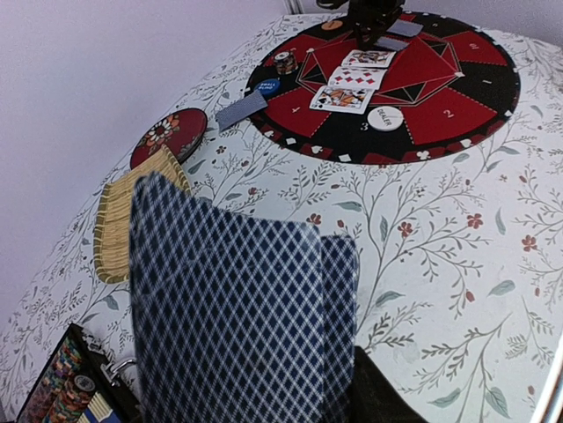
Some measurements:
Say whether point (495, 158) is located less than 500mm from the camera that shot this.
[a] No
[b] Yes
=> [b] Yes
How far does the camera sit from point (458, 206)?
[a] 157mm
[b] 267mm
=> [b] 267mm
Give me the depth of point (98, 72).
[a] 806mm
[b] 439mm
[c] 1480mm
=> [b] 439mm
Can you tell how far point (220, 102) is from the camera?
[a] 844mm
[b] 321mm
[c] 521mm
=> [c] 521mm
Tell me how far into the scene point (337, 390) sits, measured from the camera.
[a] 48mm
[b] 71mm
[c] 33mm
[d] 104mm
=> [b] 71mm
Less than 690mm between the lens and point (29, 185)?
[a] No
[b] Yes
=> [b] Yes
